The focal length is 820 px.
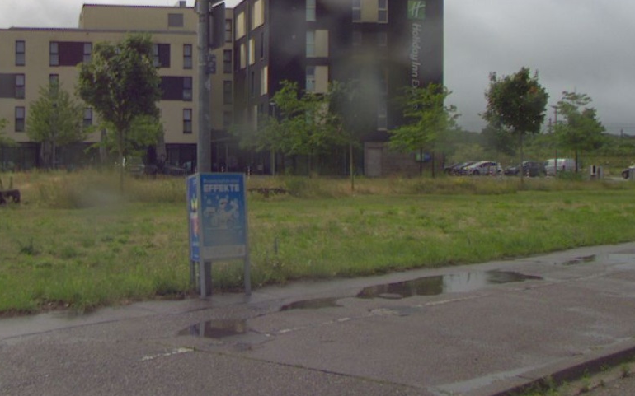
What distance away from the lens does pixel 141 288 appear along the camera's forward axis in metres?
8.24

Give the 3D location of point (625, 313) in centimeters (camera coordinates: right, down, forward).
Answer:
(275, 101, 851)

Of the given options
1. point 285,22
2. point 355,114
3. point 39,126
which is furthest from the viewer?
point 285,22

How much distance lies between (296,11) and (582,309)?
6378 cm

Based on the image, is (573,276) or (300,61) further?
(300,61)

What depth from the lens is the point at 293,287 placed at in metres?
9.37

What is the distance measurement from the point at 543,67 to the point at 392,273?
3461 cm

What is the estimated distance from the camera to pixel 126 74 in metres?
25.0

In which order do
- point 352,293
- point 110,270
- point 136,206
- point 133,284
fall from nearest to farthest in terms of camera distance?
point 133,284 → point 352,293 → point 110,270 → point 136,206

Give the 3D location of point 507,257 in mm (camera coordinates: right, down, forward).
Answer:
(2748, 843, 13362)

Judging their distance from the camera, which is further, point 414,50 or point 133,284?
point 414,50

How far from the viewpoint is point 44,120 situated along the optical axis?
58.4 m

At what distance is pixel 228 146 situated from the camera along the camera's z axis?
225 ft

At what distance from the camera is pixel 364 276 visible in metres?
10.5

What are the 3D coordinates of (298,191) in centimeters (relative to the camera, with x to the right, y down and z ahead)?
(-82, -26, 3317)

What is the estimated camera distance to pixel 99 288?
8.08 metres

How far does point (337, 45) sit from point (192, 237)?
64.0 m

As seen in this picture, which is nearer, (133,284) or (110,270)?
(133,284)

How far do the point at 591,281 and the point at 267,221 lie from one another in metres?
9.35

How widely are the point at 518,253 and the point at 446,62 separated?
62.7m

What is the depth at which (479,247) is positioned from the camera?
1328 cm

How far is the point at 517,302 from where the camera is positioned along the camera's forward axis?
8895 mm

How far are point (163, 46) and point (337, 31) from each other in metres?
16.7
